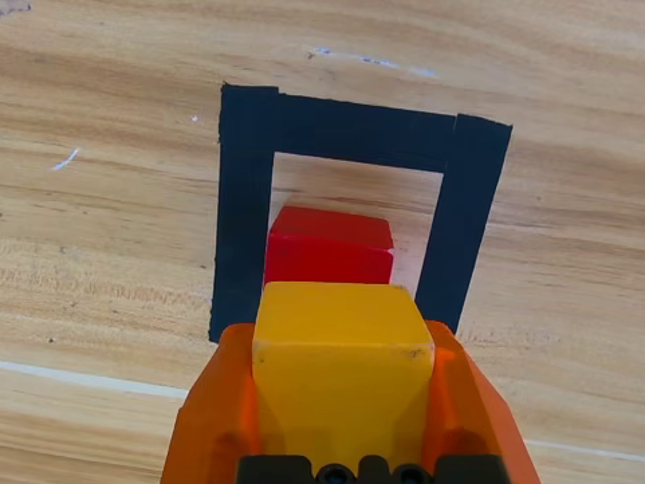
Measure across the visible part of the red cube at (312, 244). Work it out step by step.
Real size ~ 4.0 cm
Opposite edges: (267, 246), (392, 242)
Apparent size = sqrt((392 - 267)**2 + (246 - 242)**2) = 125 px
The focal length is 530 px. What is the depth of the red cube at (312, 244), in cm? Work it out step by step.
Depth = focal length * real size / apparent size = 530 * 4.0 / 125 = 17.0 cm
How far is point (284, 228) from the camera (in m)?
0.170
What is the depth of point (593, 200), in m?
0.192
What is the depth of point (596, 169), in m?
0.187
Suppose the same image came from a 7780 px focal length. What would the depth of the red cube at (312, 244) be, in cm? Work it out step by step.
Depth = focal length * real size / apparent size = 7780 * 4.0 / 125 = 249.0 cm
